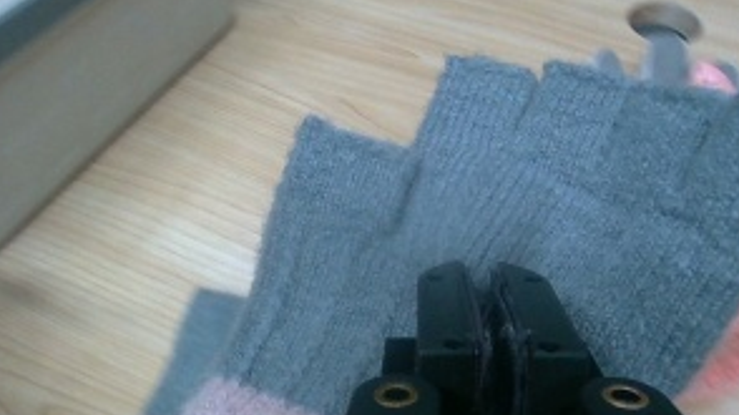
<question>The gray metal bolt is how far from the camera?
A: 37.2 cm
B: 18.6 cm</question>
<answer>A</answer>
